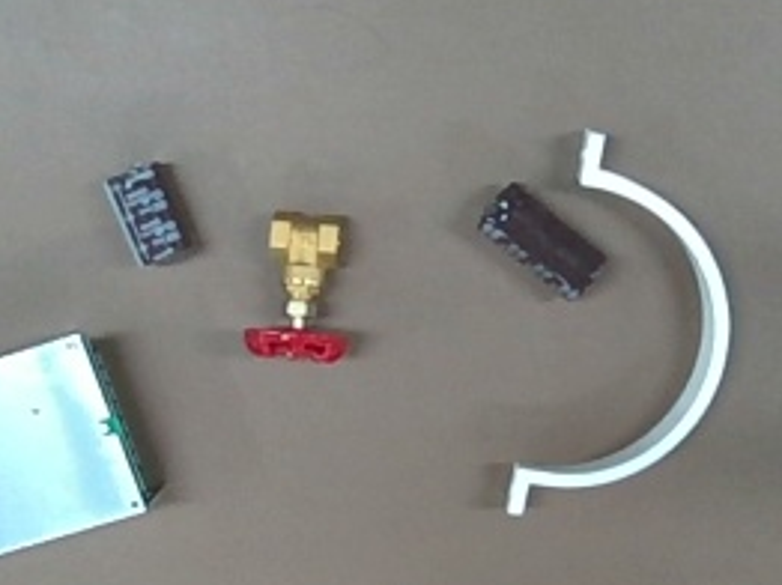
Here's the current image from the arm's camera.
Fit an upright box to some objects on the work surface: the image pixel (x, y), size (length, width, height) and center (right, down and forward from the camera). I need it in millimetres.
1. black integrated circuit chip: [147, 204], [48, 31, 27], [-119, -40, 592] mm
2. brass valve with red handle: [308, 249], [69, 48, 39], [-47, -4, 588] mm

